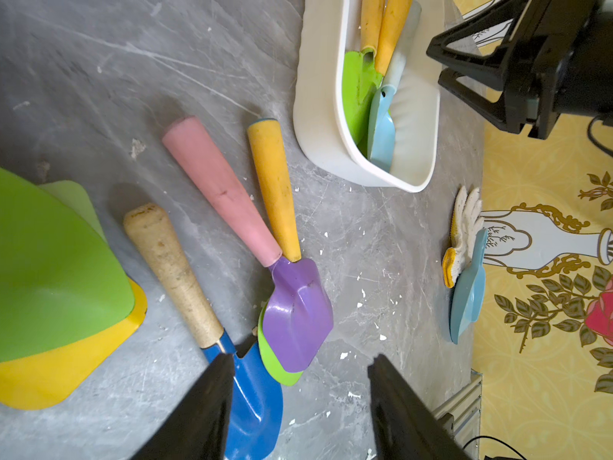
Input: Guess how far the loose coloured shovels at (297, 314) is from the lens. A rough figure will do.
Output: 0.20 meters
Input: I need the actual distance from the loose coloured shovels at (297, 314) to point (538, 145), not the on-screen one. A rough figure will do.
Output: 0.72 meters
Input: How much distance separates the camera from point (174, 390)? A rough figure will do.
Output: 0.17 meters
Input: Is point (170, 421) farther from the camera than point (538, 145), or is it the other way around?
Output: point (538, 145)
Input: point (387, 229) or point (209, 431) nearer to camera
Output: point (209, 431)
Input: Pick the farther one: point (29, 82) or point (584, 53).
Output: point (584, 53)
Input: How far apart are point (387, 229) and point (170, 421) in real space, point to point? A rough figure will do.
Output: 0.31 meters
